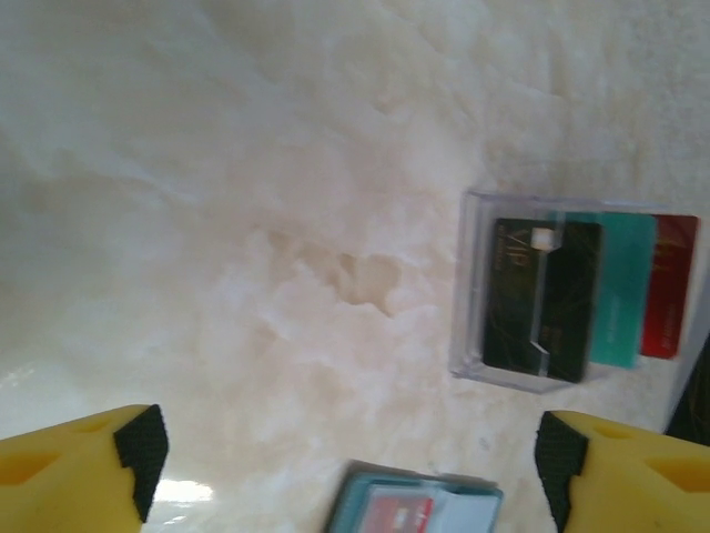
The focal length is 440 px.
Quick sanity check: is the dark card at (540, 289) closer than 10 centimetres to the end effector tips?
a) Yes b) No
b

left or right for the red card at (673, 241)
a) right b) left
a

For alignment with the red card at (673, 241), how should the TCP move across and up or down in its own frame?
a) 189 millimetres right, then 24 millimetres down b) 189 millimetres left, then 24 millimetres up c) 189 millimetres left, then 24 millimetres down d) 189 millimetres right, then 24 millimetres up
a

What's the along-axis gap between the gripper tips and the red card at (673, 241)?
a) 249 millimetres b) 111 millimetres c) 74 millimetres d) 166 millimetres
d

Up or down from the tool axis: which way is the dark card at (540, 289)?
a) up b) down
b

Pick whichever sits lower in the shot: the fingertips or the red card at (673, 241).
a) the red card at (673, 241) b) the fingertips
b

